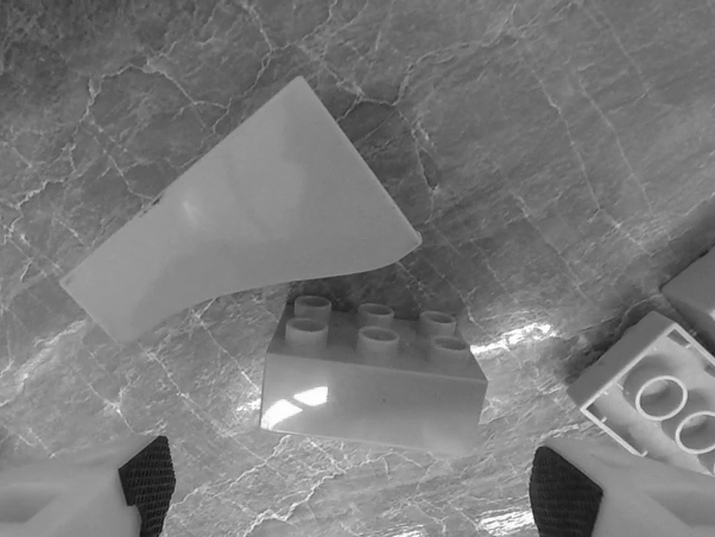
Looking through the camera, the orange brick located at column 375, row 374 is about 4 inches away.
